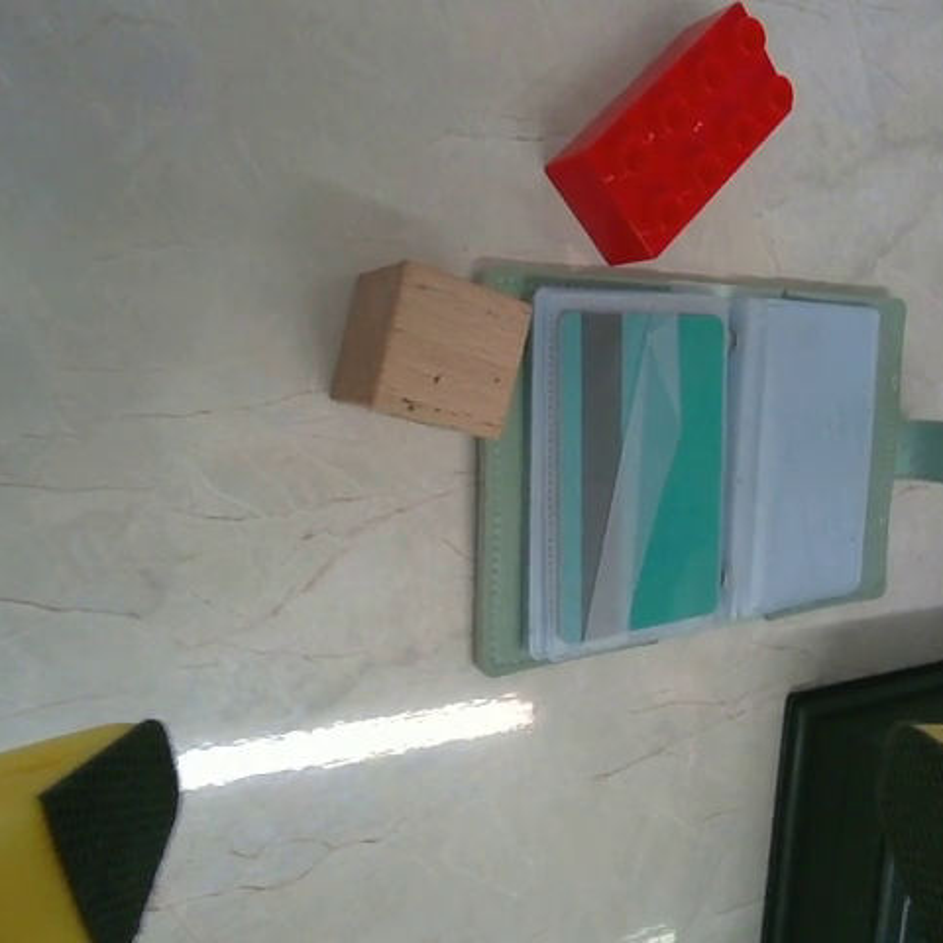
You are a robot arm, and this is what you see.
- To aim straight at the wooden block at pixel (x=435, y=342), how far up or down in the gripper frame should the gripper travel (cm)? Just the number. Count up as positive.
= 2.8
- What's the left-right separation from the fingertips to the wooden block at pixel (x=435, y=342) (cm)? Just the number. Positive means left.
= 1.8
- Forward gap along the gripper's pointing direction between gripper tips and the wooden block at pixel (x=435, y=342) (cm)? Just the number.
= 8.2
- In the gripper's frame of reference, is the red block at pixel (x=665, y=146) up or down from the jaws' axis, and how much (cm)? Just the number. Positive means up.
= 6.2
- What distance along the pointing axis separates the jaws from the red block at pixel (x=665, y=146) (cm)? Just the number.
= 13.5
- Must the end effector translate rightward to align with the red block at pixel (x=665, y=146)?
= Yes.
